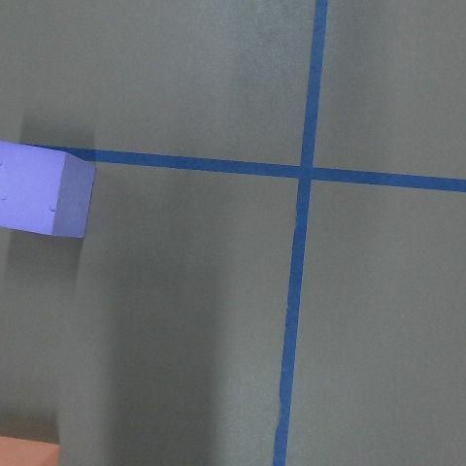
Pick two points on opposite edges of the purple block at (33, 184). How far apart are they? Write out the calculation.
Actual size ≈ 6.0 cm
Edge pixels: (26, 231), (40, 147)
Size in the image = √((40 - 26)² + (231 - 147)²) = 85 px
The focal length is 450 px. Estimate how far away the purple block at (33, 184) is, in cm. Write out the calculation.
Distance = focal length × actual size / size in the image = 450 × 6.0 / 85 = 31.8 cm
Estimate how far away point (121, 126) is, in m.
0.378
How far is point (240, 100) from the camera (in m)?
0.373
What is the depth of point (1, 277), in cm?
37.8
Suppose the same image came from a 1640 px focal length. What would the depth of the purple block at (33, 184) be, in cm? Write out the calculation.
Distance = focal length × actual size / size in the image = 1640 × 6.0 / 85 = 115.8 cm
